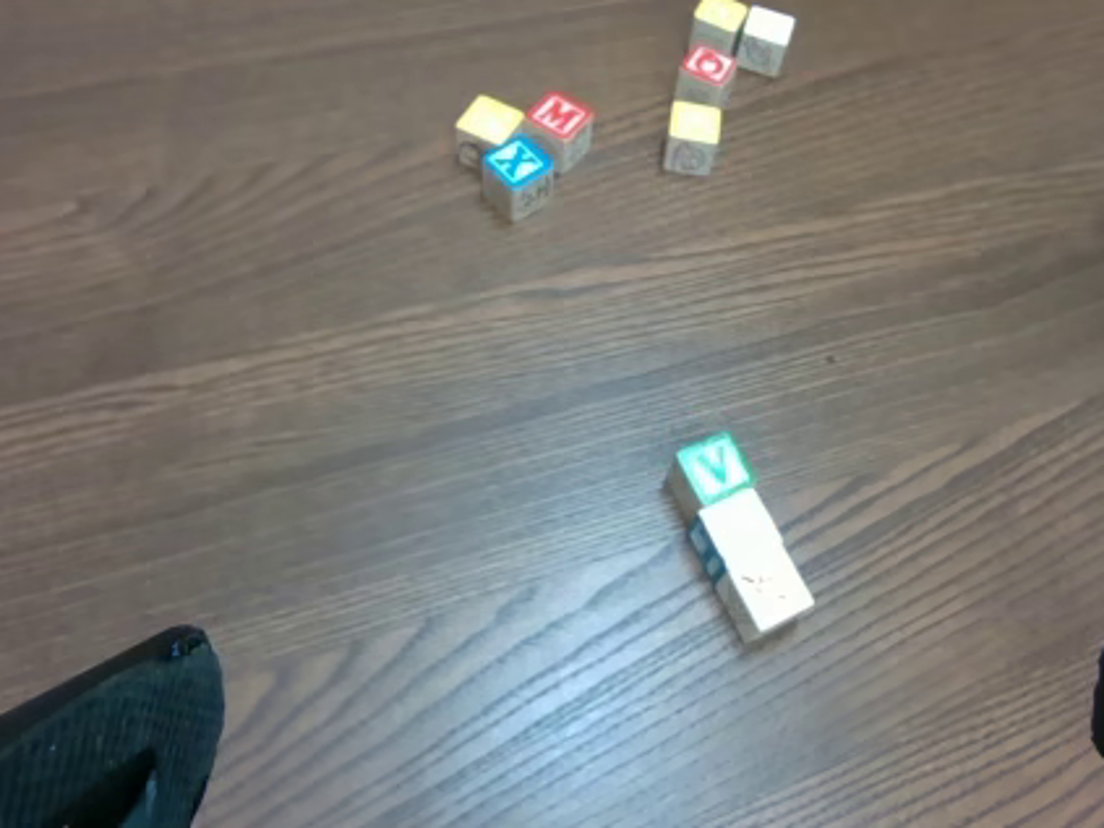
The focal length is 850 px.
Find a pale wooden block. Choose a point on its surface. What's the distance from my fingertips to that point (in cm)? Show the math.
Where the fingertips would meet: pixel (642, 675), depth ≈ 9.5 cm
Pale wooden block: pixel (518, 168), depth ≈ 47.2 cm
Forward = object depth - fingertip depth = 47.2 - 9.5 = 37.7 cm
Right of the fingertips ≈ -7.3 cm
Down from the fingertips ≈ -14.9 cm
Straight-line distance = √(forward² + right² + down²) = √(37.7² + (-7.3)² + (-14.9)²) = 41.2 cm
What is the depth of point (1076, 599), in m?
0.427
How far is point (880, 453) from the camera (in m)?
0.453
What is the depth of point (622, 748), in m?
0.364
